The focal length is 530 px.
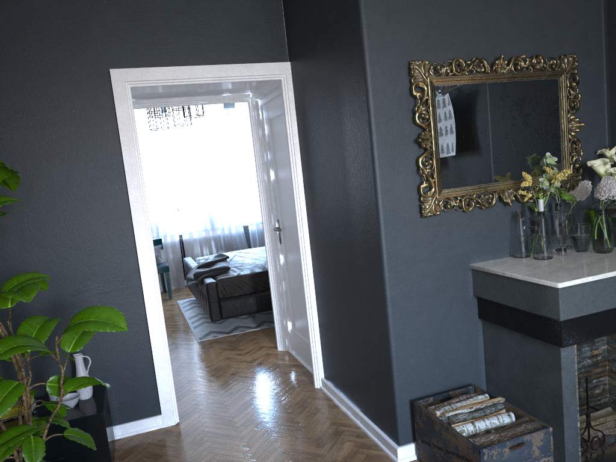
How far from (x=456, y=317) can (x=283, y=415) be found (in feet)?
4.42

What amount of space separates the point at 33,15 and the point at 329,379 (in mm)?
2923

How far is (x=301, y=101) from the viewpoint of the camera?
345 centimetres

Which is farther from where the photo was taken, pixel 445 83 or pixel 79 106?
pixel 79 106

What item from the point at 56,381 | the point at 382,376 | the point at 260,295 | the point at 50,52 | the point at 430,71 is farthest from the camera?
the point at 260,295

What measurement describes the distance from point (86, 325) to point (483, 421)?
178 centimetres

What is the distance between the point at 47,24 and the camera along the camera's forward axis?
121 inches

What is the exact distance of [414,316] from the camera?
9.03ft

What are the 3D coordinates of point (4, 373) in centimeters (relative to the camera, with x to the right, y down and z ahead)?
(-180, 80, 317)

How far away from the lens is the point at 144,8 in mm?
3249

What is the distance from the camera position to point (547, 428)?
234cm

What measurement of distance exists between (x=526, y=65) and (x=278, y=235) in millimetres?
2390

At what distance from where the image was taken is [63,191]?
10.5 feet

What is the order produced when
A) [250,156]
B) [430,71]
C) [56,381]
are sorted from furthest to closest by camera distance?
[250,156] > [430,71] > [56,381]

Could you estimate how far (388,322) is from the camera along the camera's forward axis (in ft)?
8.90

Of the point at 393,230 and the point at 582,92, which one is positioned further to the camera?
the point at 582,92

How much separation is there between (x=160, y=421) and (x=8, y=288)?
1.64m

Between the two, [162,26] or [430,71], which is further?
[162,26]

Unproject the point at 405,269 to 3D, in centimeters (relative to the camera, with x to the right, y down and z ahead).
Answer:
(50, 15, 271)

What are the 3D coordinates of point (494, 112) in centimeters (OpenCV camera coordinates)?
(97, -66, 278)

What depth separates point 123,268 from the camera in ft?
11.0

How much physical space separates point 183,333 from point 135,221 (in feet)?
8.37

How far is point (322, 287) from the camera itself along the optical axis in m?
3.58
